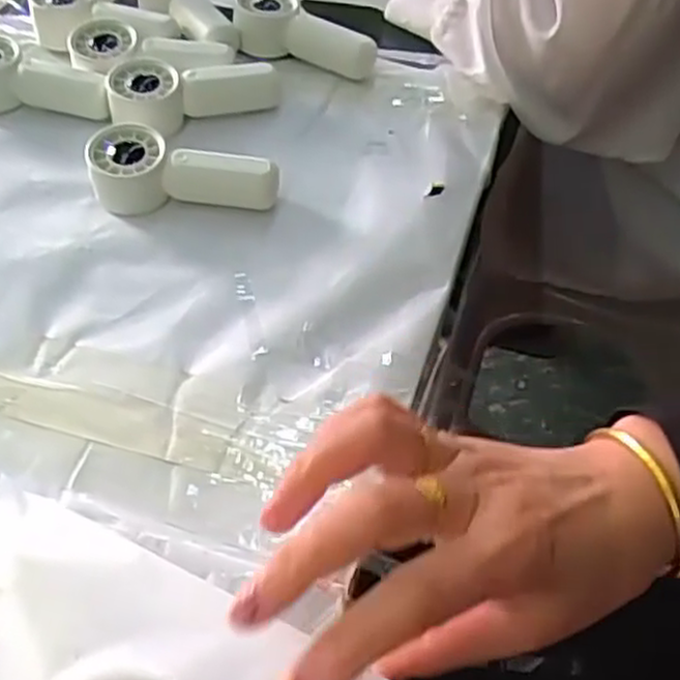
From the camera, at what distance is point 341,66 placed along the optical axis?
55.7cm

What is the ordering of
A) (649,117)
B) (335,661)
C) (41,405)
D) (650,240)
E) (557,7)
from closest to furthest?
1. (335,661)
2. (41,405)
3. (557,7)
4. (649,117)
5. (650,240)

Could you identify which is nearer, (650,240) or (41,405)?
(41,405)

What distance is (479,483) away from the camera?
0.281 m

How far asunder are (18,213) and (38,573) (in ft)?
0.798

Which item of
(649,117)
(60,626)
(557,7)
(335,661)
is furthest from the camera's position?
(649,117)

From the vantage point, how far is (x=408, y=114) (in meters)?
0.535

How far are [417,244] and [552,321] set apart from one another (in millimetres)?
473

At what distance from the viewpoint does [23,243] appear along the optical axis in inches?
17.35

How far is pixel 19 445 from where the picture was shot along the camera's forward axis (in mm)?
365

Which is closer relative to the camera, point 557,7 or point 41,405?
point 41,405

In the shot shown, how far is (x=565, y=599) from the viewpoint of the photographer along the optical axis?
0.284m

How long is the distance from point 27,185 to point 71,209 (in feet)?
0.125

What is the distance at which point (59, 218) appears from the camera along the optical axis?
0.458 m

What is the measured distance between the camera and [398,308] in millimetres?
422

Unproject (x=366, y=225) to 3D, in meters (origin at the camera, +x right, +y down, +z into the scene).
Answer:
(0.016, -0.067, 0.456)

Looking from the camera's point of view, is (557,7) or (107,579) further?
(557,7)

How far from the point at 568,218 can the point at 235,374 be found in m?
0.490

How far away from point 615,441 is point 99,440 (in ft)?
0.756

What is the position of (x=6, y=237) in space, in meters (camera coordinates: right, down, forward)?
(-0.192, -0.059, 0.443)

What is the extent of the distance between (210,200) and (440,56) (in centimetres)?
22.3

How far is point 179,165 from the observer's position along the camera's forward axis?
452 millimetres

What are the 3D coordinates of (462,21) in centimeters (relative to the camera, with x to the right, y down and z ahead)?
(8.8, -22.9, 56.1)
